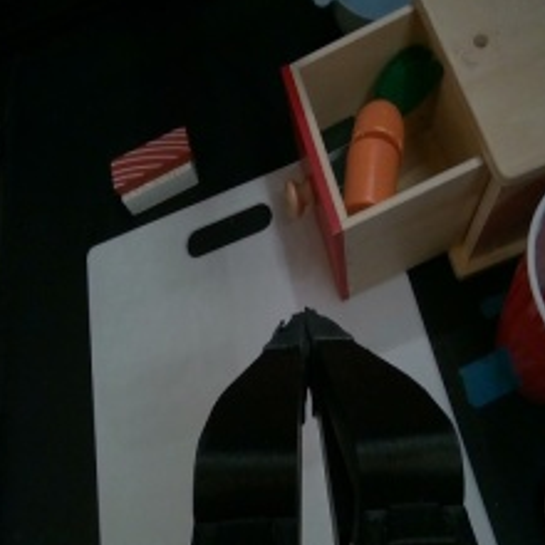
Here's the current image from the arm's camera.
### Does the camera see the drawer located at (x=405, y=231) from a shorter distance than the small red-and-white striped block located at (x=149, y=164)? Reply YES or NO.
YES.

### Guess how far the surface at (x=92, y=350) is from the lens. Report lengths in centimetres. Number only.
34

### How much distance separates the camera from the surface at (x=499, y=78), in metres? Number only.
0.25

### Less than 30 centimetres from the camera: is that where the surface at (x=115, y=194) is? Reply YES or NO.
NO.

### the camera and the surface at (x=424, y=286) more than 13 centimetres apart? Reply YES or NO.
YES.

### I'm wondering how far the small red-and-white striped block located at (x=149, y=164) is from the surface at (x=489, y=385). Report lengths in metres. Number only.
0.32

